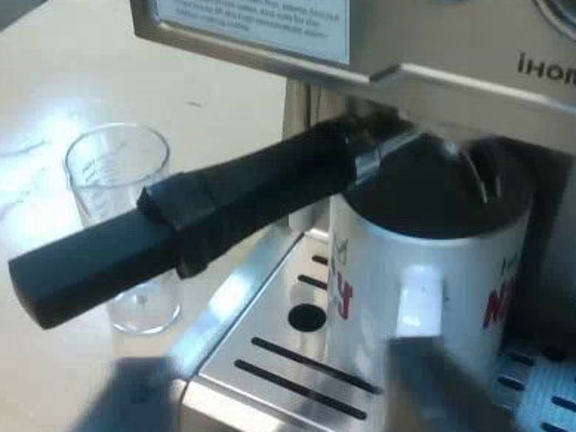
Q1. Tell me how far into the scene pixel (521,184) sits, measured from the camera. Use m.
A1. Roughly 0.36 metres from the viewpoint.

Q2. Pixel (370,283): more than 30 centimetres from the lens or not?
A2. yes

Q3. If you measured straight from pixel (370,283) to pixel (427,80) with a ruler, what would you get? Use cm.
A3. roughly 12 centimetres

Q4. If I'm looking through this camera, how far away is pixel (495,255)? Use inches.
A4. Maybe 14 inches.

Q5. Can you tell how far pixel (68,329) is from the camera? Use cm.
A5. Approximately 51 centimetres.

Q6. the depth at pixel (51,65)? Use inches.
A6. 28 inches or so.

